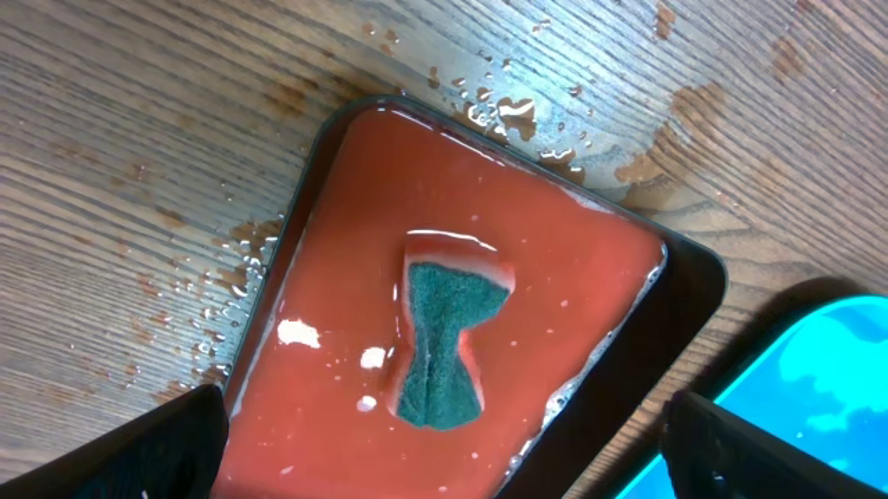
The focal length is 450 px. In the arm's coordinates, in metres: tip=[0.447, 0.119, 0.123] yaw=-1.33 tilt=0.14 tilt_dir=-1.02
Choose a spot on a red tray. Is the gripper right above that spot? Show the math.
Red tray: at (375, 451)
Going straight down, the gripper lands at: (409, 217)
Gap right in the image ≈ -0.023 m
Gap up in the image ≈ -0.146 m
Image right, in the arm's axes = (cos(yaw), sin(yaw)) = (cos(-1.33), sin(-1.33)) = (0.238, -0.971)
Image up, in the arm's axes = (-sin(yaw), cos(yaw)) = (0.971, 0.238)
Move = gap right × image right + gap up × image up = -0.023 × (0.238, -0.971) + (-0.146) × (0.971, 0.238) = (-0.147, -0.012) m
Target = tip + move = (0.447, 0.119) + (-0.147, -0.012) = (0.300, 0.107) m
Length of the move = √((-0.147)² + (-0.012)²) = 0.147 m
Lined up (within 0.02 m)? 0.147 ≥ 0.02, so no
